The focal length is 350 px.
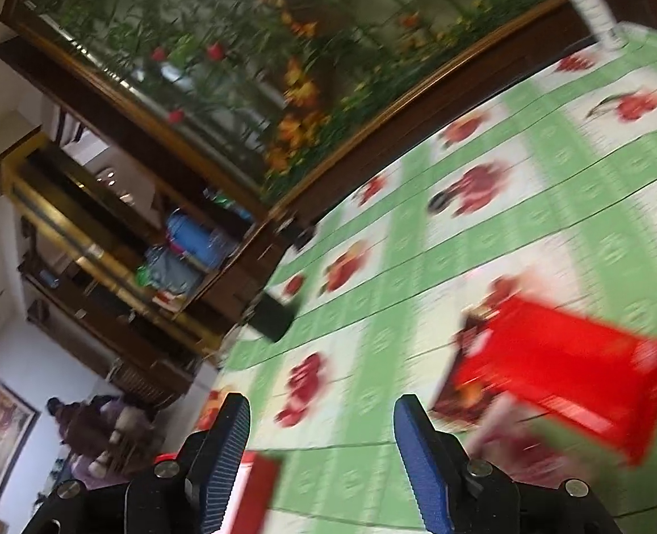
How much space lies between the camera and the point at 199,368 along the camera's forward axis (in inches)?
142.96

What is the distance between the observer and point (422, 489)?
7.3 cm

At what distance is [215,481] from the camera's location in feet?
0.229

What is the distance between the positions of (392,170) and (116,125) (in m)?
1.579

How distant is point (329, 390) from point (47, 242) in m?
4.311

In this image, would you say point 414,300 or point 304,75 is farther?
point 304,75

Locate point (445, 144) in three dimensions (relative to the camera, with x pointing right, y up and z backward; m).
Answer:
(0.174, 0.187, -0.482)

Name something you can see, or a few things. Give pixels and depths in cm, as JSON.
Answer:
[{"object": "red packet", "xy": [564, 369], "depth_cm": 13.1}]

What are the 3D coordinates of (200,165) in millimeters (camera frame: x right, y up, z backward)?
(-571, 471, -1465)

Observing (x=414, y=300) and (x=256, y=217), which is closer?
(x=414, y=300)

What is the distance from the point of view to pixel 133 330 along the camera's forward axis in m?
3.466

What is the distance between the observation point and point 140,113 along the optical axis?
4.367 ft

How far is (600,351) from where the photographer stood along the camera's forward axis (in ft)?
0.402

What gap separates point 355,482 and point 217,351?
7.245 feet

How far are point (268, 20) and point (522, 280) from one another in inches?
50.10

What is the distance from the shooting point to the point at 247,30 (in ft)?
3.529

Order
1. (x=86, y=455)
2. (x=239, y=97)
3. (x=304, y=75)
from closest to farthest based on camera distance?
1. (x=304, y=75)
2. (x=239, y=97)
3. (x=86, y=455)

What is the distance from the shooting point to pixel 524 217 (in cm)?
25.6
